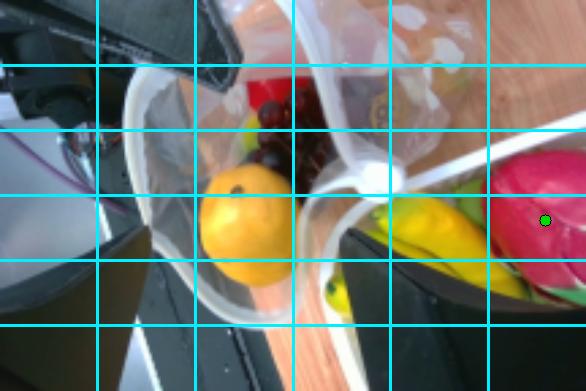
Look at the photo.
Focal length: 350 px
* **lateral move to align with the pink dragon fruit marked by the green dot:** Right: 6.8 inches.
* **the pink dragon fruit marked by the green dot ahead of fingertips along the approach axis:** 1.3 inches.
